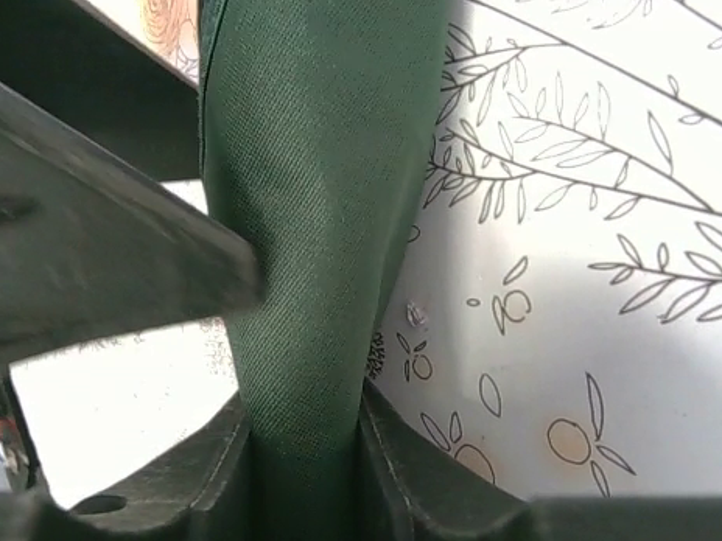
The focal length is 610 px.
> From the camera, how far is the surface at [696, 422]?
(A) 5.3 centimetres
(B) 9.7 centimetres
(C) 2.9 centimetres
B
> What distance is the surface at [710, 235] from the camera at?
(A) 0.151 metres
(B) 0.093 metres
B
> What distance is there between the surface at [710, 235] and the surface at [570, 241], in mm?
22 millimetres
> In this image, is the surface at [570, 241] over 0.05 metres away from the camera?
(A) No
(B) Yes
B
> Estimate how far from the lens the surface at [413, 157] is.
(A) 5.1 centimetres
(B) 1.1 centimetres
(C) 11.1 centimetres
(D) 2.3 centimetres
C
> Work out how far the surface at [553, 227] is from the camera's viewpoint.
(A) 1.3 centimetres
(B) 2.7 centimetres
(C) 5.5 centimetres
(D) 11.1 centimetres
D
